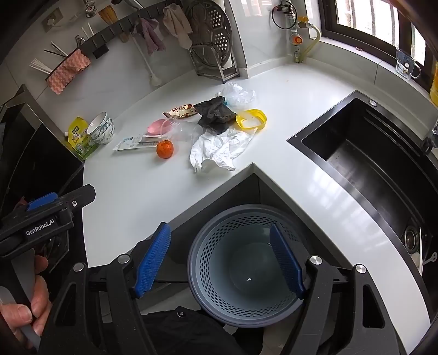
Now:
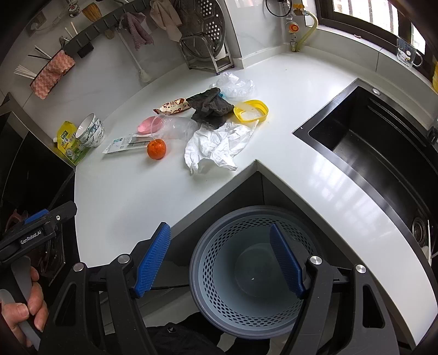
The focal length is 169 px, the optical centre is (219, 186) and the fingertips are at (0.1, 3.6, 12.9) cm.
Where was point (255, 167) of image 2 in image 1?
[251, 169]
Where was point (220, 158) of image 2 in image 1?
[221, 159]
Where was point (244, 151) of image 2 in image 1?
[242, 155]
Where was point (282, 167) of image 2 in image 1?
[276, 170]
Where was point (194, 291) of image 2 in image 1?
[192, 282]
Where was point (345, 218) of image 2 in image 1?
[342, 225]
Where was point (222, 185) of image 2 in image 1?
[221, 183]
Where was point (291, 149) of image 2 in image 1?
[286, 155]
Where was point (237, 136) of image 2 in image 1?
[237, 141]
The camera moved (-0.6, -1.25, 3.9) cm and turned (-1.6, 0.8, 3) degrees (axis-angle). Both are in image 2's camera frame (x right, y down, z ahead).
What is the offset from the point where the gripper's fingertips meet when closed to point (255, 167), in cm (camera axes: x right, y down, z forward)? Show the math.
Match in image 1: (251, 169)
Lens distortion: small
Without the rotation = (251, 169) rotated by (1.6, -0.8, -3) degrees = (248, 163)
Shift in x = 248 - 255 = -7 px, too small to triangulate
Depth ≈ 31.0 cm
Right of the camera = (x - centre x) * depth / focal length = (255 - 219) * 31.0 / 169 = 6.6 cm
Down from the camera = (y - centre y) * depth / focal length = (167 - 186) * 31.0 / 169 = -3.5 cm
Offset = (right, down, depth) - fingertips = (6.6, -3.5, 31.0) - (0.1, 3.6, 12.9) = (6.5, -7.1, 18.1) cm
Between the fingers? no
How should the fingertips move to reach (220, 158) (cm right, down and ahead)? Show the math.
Match in image 1: (221, 159)
Lens distortion: small
Without the rotation = (221, 159) rotated by (1.6, -0.8, -3) degrees = (217, 154)
Shift in y = 154 - 158 = -4 px, too small to triangulate
Depth ≈ 27.8 cm
Right of the camera = (x - centre x) * depth / focal length = (220 - 219) * 27.8 / 169 = 0.2 cm
Down from the camera = (y - centre y) * depth / focal length = (158 - 186) * 27.8 / 169 = -4.6 cm
Offset = (right, down, depth) - fingertips = (0.2, -4.6, 27.8) - (0.1, 3.6, 12.9) = (0.1, -8.2, 14.9) cm
Between the fingers? no
